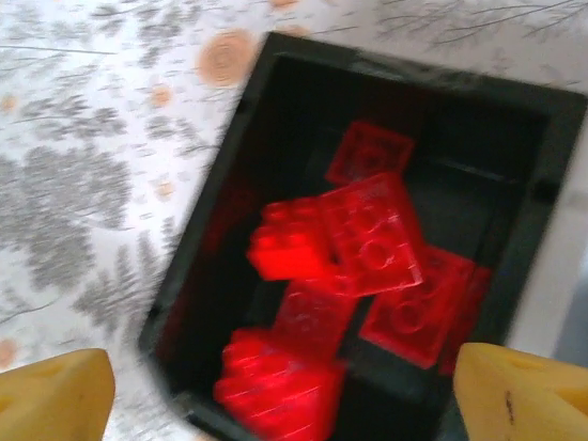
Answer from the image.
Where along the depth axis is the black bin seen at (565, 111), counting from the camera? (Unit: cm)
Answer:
13.2 cm
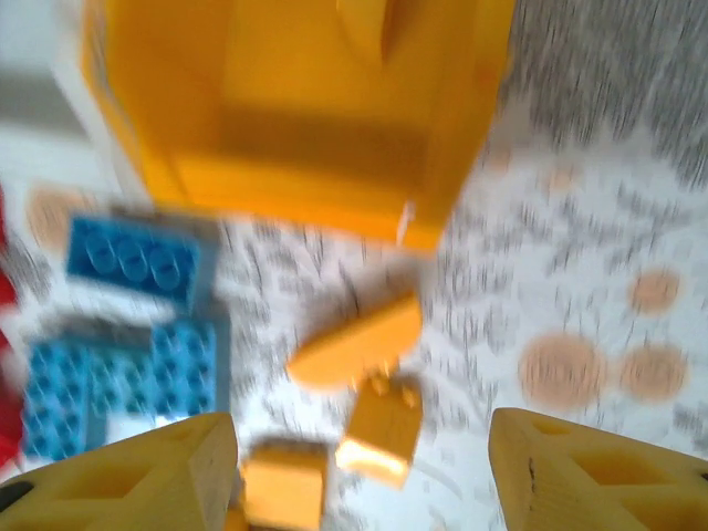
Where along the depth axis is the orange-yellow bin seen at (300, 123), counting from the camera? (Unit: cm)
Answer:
20.0 cm
